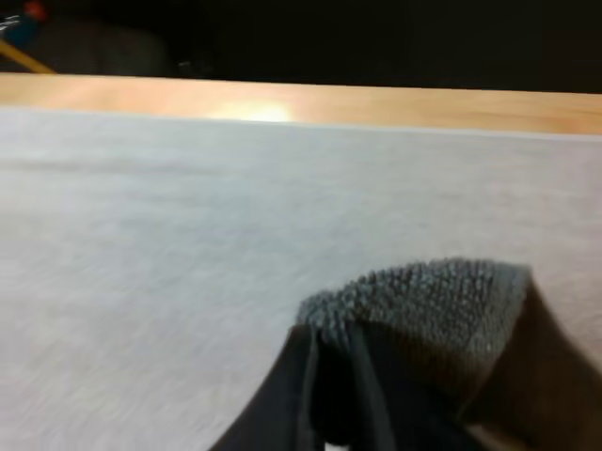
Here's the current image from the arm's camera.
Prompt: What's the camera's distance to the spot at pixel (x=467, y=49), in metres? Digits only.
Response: 0.80

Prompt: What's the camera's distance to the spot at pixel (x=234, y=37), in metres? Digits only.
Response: 1.11

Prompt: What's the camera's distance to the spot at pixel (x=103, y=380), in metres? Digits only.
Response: 0.52

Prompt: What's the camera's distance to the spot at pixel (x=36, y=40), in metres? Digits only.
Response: 1.35

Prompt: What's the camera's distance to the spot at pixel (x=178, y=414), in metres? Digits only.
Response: 0.48

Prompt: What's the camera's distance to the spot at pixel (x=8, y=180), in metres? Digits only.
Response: 0.67

